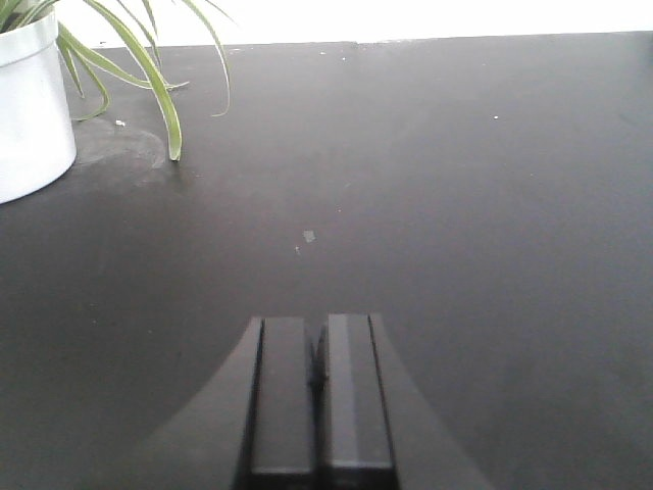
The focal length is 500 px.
distance the white pot @ (x=31, y=113) to point (x=400, y=186): 30.0 cm
the white pot @ (x=31, y=113) distance from lens: 39.8 cm
camera range to point (x=438, y=313): 30.4 cm
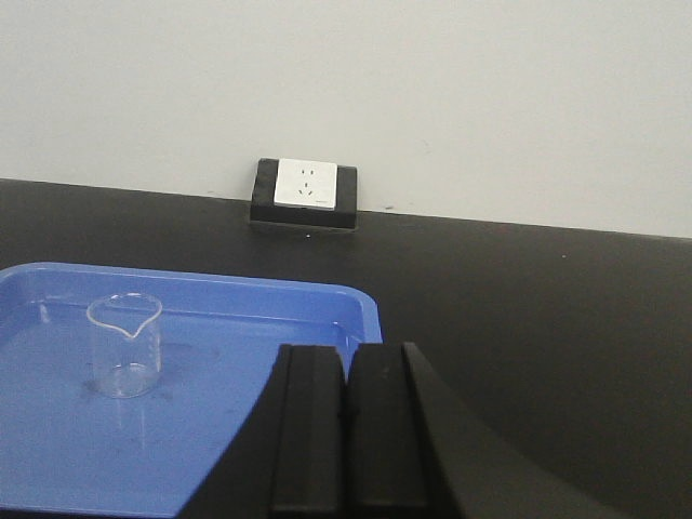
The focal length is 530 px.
distance the wall socket @ (x=308, y=184) to the pale wall @ (x=487, y=97): 29.2 cm
the black tabletop @ (x=541, y=325) distance from lens: 55.6 cm
camera range to the wall socket @ (x=308, y=184): 77.8 cm
